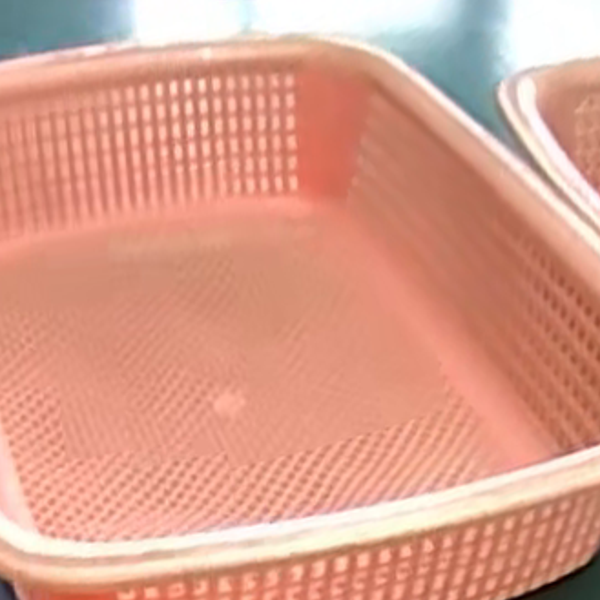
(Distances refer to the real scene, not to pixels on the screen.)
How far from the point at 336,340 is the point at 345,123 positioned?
0.311ft

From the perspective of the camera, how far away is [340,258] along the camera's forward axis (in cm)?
54.4

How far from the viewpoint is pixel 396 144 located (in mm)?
542

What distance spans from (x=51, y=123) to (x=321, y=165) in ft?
0.367

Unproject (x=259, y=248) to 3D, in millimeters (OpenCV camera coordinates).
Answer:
(-17, -21, 578)

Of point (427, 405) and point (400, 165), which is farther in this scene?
point (400, 165)

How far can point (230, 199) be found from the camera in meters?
0.585

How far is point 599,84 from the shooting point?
550 mm

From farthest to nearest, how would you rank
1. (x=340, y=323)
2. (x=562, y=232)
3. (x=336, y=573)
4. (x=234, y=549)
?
(x=340, y=323) > (x=562, y=232) > (x=336, y=573) > (x=234, y=549)

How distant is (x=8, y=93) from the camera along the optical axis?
1.782ft

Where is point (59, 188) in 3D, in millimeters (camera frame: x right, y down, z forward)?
(-102, -47, 579)

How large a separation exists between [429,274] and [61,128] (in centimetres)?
16.8

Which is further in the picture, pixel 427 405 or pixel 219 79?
pixel 219 79

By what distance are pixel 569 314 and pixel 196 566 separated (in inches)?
7.03

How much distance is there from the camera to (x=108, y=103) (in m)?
0.558

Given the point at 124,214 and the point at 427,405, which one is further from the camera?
the point at 124,214

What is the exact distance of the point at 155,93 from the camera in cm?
55.6

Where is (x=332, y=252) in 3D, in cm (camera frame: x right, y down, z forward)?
(1.3, -1.9, 55.1)

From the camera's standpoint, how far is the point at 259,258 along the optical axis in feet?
1.875

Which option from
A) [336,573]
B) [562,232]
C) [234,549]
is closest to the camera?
[234,549]

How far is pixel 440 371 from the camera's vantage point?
1.581ft

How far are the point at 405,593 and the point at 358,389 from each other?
146 millimetres
